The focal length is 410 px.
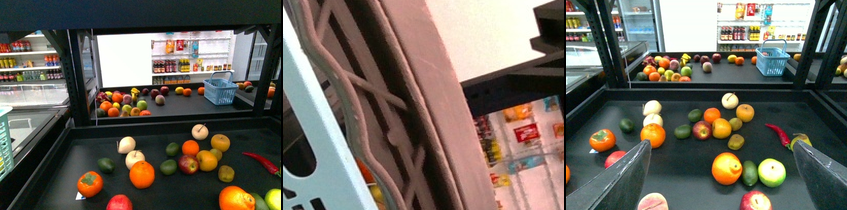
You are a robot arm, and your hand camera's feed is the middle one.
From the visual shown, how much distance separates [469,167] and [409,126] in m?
0.016

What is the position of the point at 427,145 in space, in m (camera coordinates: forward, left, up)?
(0.079, -0.001, -0.008)

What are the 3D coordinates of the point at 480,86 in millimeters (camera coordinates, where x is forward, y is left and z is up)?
(686, -94, 29)

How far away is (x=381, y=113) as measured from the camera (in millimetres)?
76

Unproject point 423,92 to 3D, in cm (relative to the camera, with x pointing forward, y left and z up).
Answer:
(7.8, 0.0, 0.2)

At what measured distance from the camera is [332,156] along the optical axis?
11.26 inches

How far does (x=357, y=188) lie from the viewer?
29.4 centimetres

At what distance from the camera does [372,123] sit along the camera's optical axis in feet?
0.249

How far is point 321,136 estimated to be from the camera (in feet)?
0.929

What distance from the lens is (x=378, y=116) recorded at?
0.250 feet

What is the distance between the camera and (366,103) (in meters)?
0.075

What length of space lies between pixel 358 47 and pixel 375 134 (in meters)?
0.016

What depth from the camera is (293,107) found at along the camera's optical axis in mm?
283

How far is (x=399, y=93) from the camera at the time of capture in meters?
0.078
